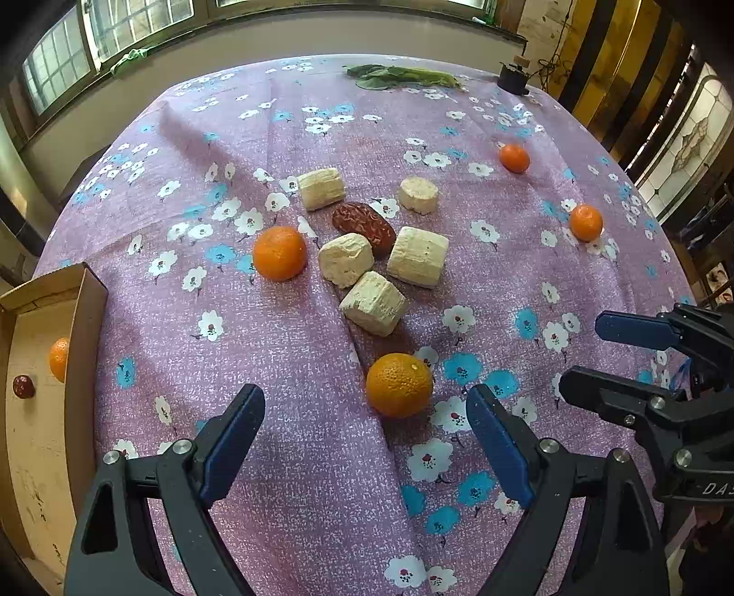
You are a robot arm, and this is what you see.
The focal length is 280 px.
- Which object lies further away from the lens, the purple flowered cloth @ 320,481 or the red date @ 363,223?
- The red date
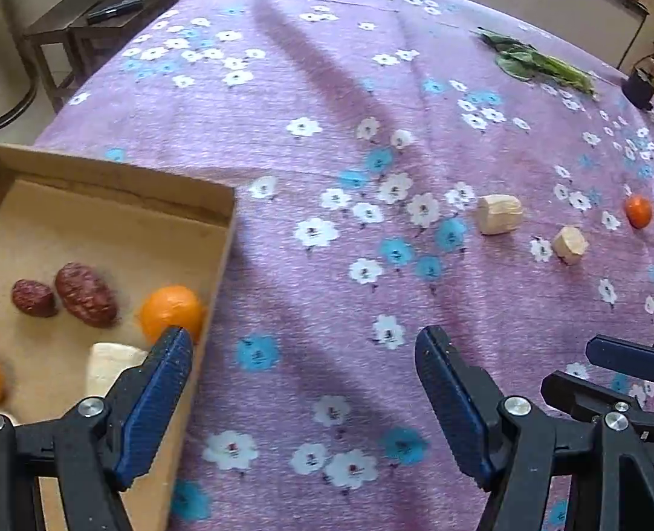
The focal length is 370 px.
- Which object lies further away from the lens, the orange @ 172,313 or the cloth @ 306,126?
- The cloth
